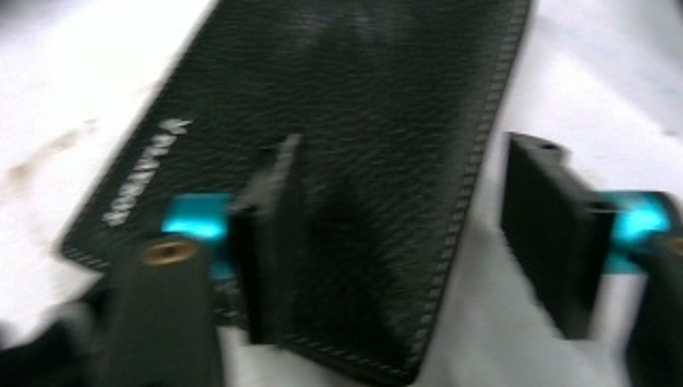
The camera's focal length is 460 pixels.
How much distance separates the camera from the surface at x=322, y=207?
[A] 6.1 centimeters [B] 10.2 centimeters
[B]
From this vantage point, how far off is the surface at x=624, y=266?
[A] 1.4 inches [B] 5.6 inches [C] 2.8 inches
[C]
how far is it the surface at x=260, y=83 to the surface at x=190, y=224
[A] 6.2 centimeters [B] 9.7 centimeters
[A]
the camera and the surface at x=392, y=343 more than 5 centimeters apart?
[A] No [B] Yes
[B]
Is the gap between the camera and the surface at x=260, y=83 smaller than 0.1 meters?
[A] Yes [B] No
[B]
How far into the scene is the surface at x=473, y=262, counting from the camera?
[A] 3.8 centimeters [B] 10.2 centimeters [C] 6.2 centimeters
[B]
